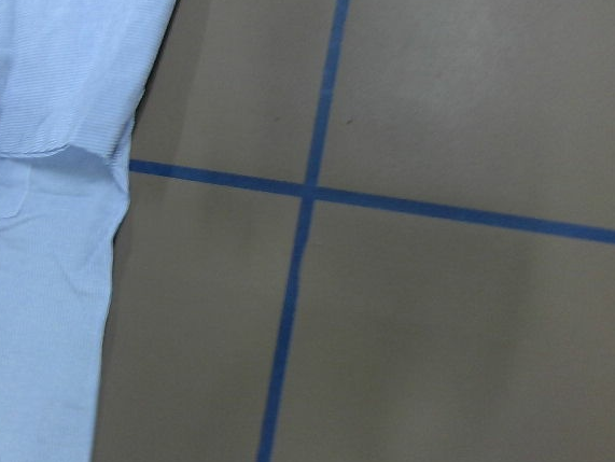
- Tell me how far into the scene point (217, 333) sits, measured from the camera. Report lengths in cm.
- Depth: 35.9 cm.
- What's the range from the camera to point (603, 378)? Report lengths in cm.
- The depth is 33.2 cm.
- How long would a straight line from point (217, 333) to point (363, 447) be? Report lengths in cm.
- Looks like 12.8 cm.
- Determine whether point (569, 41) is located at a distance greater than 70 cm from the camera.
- no
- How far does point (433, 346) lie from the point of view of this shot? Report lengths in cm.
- Roughly 34.4 cm.
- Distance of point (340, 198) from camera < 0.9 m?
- yes
